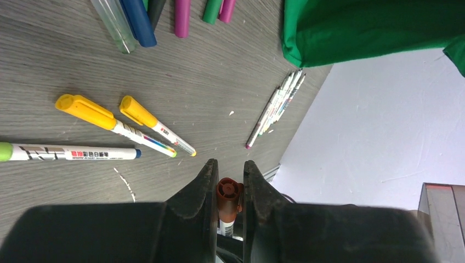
Prompt: The magenta pen at (183, 23) is how far from the camera? Answer in a sentence.
Response: The magenta pen at (183, 23) appears at a camera distance of 7.3 inches.

Prompt: The yellow cap at (73, 104) is how far from the camera? Answer in a sentence.
Response: The yellow cap at (73, 104) appears at a camera distance of 5.8 inches.

Prompt: How big is the yellow cap at (73, 104) along its longest side? Answer in a sentence.
Response: Taking its longest dimension, the yellow cap at (73, 104) measures about 1.6 inches.

Prompt: Tell me how far it is between the magenta pen at (183, 23) and the yellow cap at (73, 104). Answer in a sentence.
Response: The distance separating the magenta pen at (183, 23) and the yellow cap at (73, 104) is roughly 3.9 inches.

